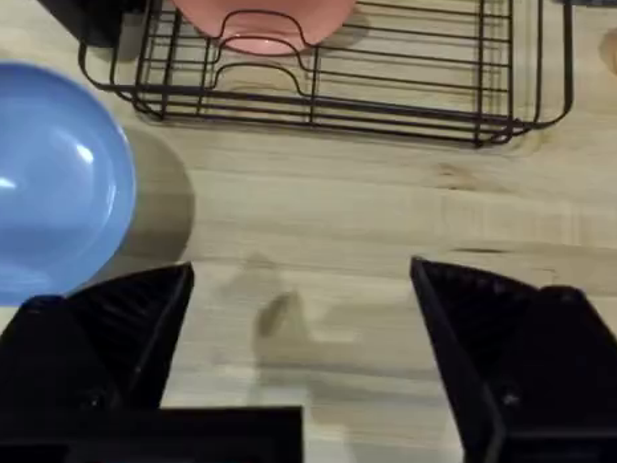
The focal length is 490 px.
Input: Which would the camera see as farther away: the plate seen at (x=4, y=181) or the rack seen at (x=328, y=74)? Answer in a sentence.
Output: It's the rack.
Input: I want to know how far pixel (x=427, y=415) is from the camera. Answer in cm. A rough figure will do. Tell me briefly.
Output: 43 cm or so.
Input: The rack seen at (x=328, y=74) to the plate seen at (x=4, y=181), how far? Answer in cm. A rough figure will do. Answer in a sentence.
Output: It comes to 31 cm.
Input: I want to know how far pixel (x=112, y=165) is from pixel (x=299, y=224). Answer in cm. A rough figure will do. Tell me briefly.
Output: About 18 cm, straight-line.
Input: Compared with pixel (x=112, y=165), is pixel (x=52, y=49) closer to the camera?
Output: no
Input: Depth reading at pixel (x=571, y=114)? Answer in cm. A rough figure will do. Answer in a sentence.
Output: I'd estimate 49 cm.
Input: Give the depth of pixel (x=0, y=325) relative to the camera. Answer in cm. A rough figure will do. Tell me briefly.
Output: Roughly 44 cm from the viewpoint.
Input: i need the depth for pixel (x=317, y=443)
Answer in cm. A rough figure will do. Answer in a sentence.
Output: I'd say 43 cm.
